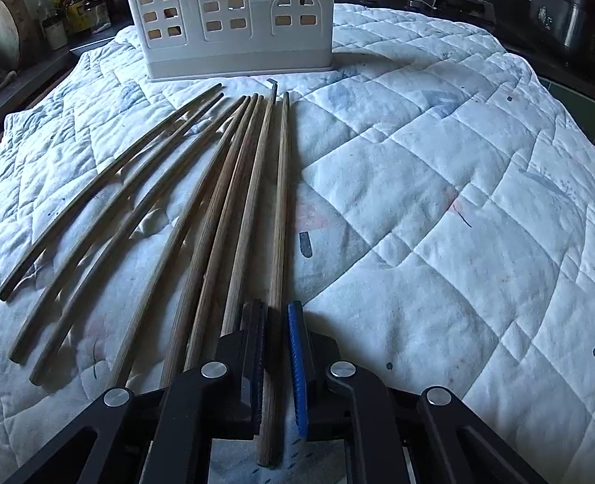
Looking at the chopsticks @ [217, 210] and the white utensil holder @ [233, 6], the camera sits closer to the chopsticks.
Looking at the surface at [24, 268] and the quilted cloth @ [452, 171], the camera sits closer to the surface at [24, 268].
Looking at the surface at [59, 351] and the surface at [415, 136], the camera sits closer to the surface at [59, 351].
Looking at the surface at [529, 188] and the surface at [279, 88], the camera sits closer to the surface at [529, 188].
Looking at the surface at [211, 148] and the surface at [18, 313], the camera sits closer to the surface at [18, 313].
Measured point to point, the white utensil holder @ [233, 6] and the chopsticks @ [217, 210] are 0.19 meters apart.
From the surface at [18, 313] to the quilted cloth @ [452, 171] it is 0.28 meters.
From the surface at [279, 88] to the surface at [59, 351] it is 0.25 meters.
